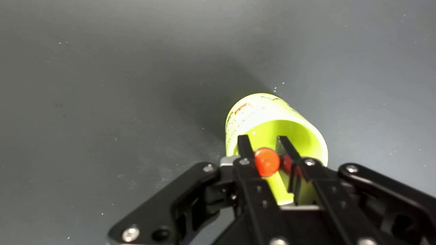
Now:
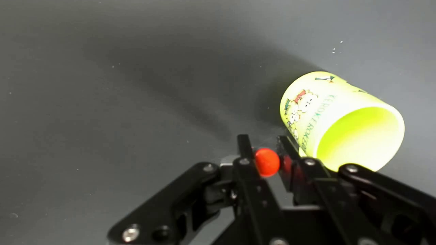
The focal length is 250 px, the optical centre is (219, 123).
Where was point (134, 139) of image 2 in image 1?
[62, 120]
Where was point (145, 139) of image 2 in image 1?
[73, 123]
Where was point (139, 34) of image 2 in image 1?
[92, 19]
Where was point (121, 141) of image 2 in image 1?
[49, 118]
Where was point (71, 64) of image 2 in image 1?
[22, 28]
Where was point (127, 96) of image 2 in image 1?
[66, 75]
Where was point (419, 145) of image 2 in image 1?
hidden
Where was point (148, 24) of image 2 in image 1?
[103, 13]
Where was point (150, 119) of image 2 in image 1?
[83, 105]
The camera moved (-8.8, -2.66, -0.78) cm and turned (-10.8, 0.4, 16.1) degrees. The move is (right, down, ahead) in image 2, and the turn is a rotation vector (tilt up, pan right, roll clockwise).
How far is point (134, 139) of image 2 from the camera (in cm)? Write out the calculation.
Same point in image 1: (62, 120)
Lens distortion: small
Without the rotation = (62, 120) rotated by (10.8, -0.4, -16.1) degrees = (58, 118)
Shift in x = 58 − 134 = -76 px
Pixels from centre = 58 − 219 = -161 px
Depth = (focal length × move right − pixels from centre × move ahead) ÷ shift = (250 × (-8.8) − (-161) × (-0.78)) ÷ (-76) = (-2200 − 125.58) ÷ (-76) = -2325.58 ÷ (-76) = 30.6 cm
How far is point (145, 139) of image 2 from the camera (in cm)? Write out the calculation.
Same point in image 1: (73, 123)
Lens distortion: small
Without the rotation = (73, 123) rotated by (10.8, -0.4, -16.1) degrees = (70, 117)
Shift in x = 70 − 145 = -75 px
Pixels from centre = 70 − 219 = -149 px
Depth = (focal length × move right − pixels from centre × move ahead) ÷ shift = (250 × (-8.8) − (-149) × (-0.78)) ÷ (-75) = (-2200 − 116.22) ÷ (-75) = -2316.22 ÷ (-75) = 30.9 cm
